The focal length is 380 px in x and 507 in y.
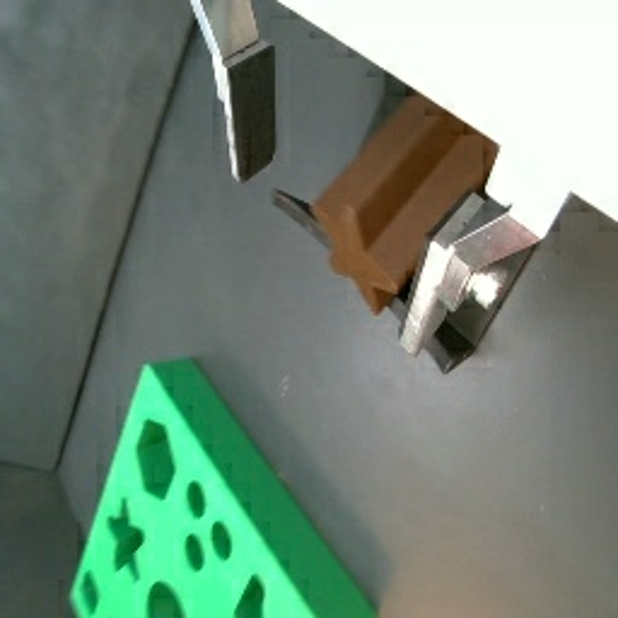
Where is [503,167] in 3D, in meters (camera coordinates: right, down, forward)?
(0.049, -0.026, 0.091)

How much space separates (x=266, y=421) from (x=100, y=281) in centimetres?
24.3

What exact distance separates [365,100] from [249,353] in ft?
0.579

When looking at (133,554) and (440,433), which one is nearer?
(440,433)

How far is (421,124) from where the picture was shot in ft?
0.574

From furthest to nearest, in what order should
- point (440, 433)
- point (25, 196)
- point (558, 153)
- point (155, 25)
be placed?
1. point (25, 196)
2. point (155, 25)
3. point (440, 433)
4. point (558, 153)

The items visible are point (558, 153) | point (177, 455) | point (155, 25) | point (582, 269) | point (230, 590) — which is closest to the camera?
point (558, 153)

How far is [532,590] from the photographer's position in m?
0.215

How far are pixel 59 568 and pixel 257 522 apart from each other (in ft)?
1.061

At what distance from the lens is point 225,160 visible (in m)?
0.340

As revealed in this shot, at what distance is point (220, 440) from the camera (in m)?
0.304

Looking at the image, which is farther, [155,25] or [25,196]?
[25,196]

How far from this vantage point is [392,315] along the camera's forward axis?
0.259 meters

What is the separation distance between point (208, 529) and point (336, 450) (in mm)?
107

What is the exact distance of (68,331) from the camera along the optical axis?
436 millimetres

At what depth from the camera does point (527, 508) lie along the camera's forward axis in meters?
0.216

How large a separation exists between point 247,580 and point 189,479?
0.239 ft

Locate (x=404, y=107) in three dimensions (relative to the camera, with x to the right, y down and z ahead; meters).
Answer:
(0.054, -0.081, 0.199)

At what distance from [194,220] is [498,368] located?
0.901 feet

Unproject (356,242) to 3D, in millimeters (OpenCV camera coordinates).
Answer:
(24, -23, 169)

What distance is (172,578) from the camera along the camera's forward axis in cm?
30.5

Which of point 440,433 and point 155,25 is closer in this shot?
point 440,433

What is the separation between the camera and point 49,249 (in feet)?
1.314
